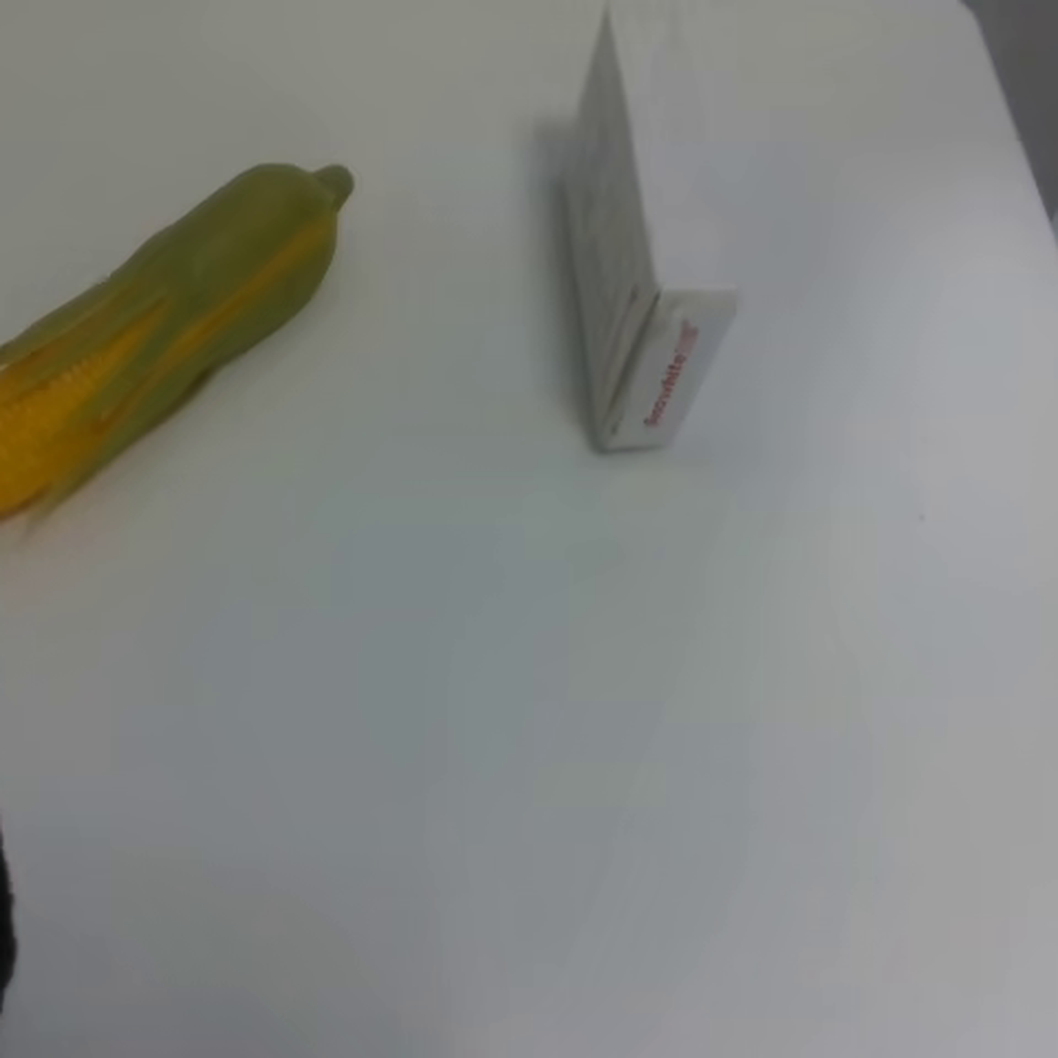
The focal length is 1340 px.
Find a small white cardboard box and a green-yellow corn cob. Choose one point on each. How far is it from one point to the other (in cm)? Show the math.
Small white cardboard box: at (640, 285), depth ~ 43.8 cm
Green-yellow corn cob: at (126, 329), depth ~ 44.4 cm
Difference in the image plane ~ 16.9 cm
Depth difference = 44.4 - 43.8 = 0.6 cm
Straight-line distance = sqrt(difference in the image plane**2 + depth difference**2) = sqrt(16.9**2 + 0.6**2) = 16.9 cm
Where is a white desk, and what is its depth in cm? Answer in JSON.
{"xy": [488, 728], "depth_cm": 41.5}
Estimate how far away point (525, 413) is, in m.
0.49
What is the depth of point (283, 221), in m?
0.48
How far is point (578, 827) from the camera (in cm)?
39.7
